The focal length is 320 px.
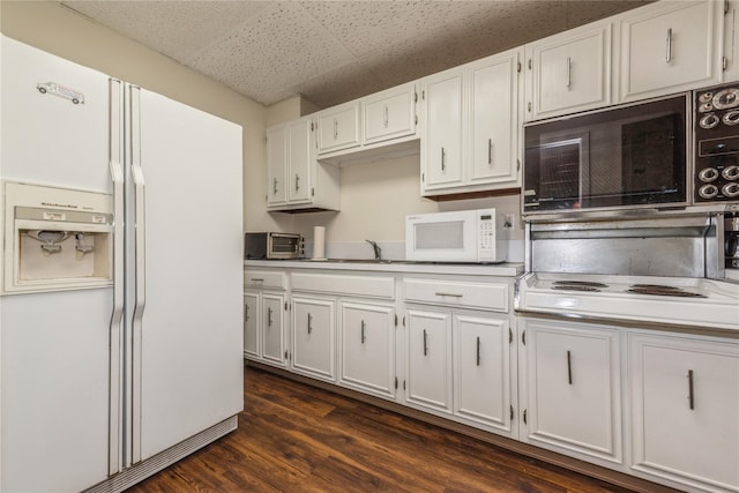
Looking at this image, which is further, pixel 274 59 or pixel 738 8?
pixel 274 59

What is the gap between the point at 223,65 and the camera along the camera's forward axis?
2.53 meters

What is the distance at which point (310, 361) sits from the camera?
2332 mm

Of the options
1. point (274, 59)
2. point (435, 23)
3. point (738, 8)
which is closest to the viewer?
point (738, 8)

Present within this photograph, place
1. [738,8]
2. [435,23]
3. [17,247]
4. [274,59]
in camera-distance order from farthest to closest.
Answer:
[274,59] → [435,23] → [738,8] → [17,247]

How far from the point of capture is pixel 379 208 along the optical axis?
2.82 metres

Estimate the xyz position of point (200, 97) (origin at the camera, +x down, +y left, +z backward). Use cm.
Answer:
(-123, 140, -266)

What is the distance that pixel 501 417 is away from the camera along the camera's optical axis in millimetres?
1645

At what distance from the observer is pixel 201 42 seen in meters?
2.26

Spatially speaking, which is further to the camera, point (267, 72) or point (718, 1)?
point (267, 72)

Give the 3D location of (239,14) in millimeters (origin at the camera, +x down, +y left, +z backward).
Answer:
(-1436, 804, -1986)

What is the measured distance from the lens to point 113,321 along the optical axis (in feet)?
4.24

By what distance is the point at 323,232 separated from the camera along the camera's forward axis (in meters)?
2.87

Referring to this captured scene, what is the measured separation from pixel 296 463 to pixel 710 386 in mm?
1757

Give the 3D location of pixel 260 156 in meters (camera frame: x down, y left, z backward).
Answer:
(-0.88, 1.07, -3.14)

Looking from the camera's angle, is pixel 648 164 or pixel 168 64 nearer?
pixel 648 164

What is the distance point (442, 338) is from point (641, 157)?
1.34 m

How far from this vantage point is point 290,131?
293 cm

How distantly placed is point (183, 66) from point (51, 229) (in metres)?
1.99

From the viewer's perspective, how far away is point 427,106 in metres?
2.20

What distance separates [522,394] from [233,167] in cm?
190

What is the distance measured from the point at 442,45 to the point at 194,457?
2.91 meters

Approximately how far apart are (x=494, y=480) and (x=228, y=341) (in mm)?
1455
